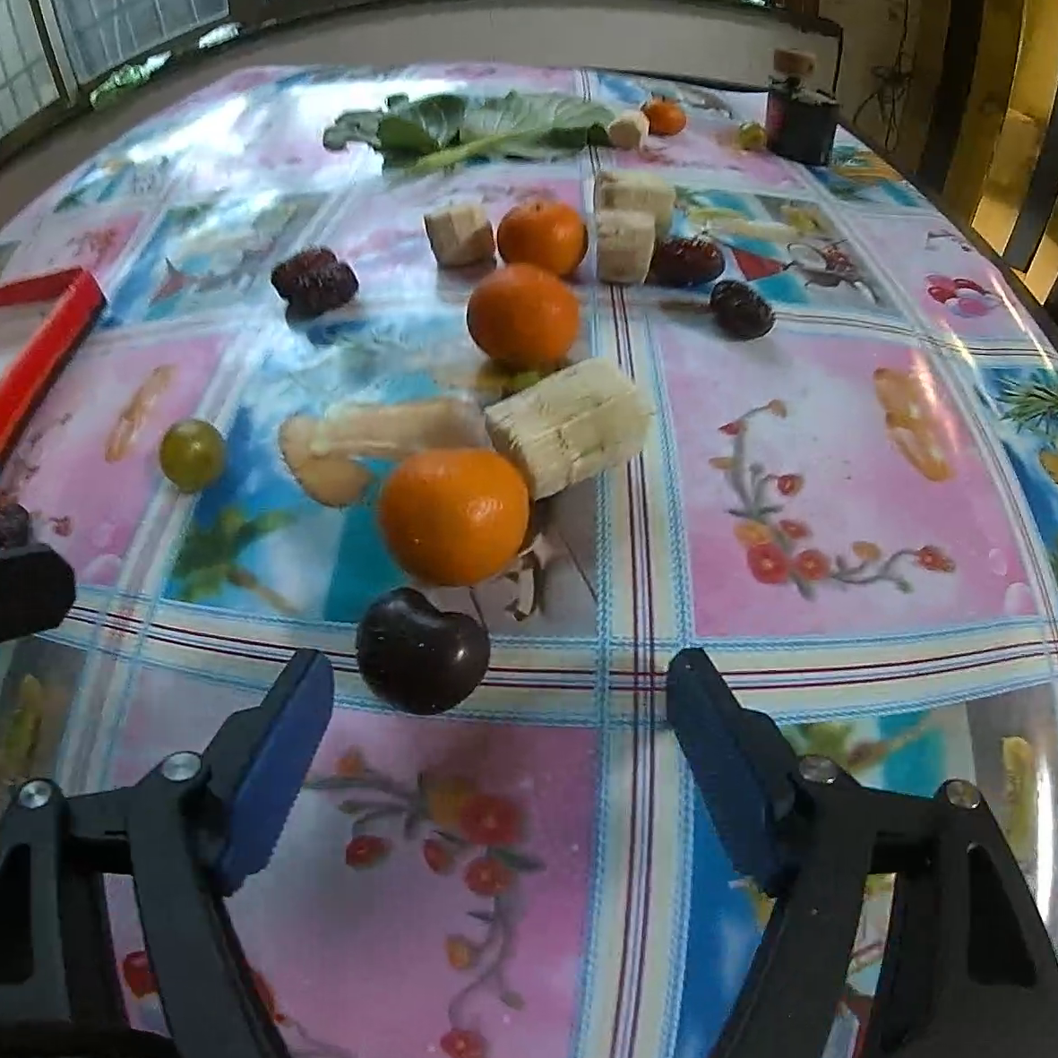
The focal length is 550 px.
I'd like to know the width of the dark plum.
That'd be about 2.8 centimetres.
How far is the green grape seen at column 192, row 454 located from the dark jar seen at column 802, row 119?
~41.6 centimetres
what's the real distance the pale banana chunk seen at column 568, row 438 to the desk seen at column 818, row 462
Around 8.2 centimetres, point to point.
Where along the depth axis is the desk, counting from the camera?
Roughly 14.7 centimetres.
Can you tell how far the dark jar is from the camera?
Close to 26.5 centimetres.
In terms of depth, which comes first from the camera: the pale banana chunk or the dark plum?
The dark plum.
